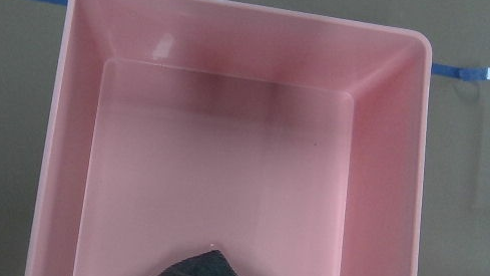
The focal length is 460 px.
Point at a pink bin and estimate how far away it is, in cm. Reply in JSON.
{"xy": [247, 130], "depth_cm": 40.3}
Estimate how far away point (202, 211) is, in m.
0.392
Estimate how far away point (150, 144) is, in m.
0.393
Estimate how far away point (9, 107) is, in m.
0.387
